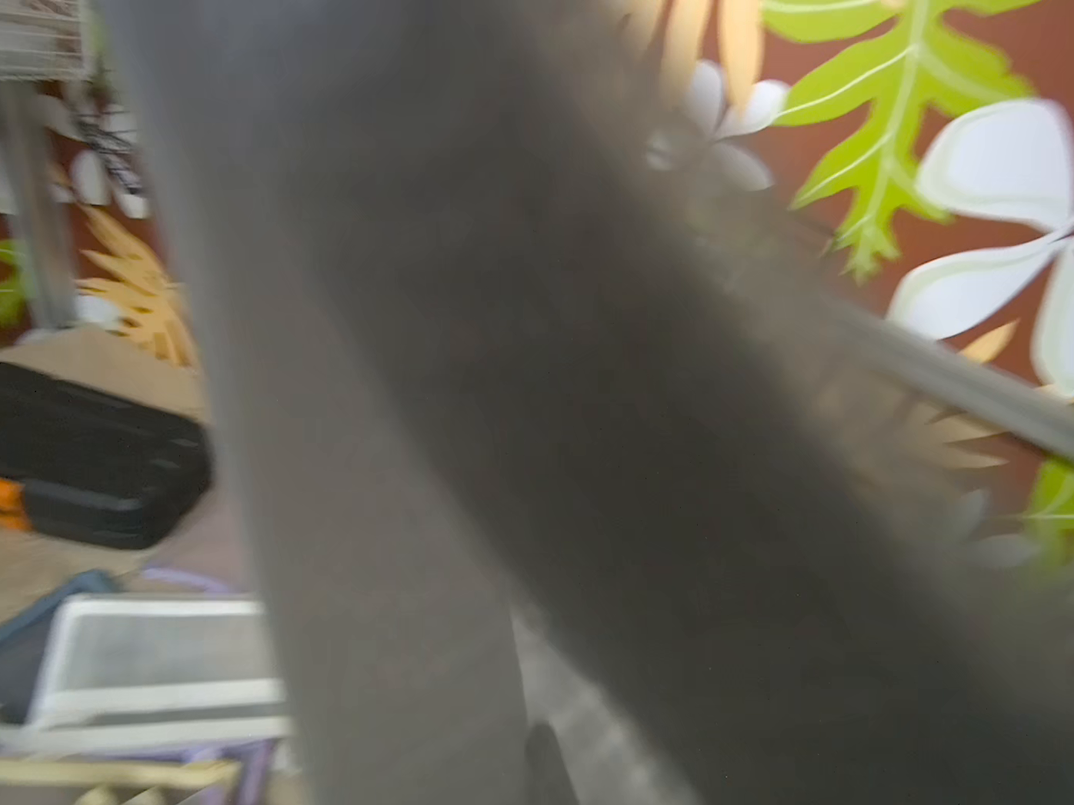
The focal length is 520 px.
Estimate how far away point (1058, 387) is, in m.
0.42
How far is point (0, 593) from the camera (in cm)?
43.5
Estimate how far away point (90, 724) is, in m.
0.37
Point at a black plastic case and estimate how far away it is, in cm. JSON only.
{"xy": [90, 466], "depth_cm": 47.2}
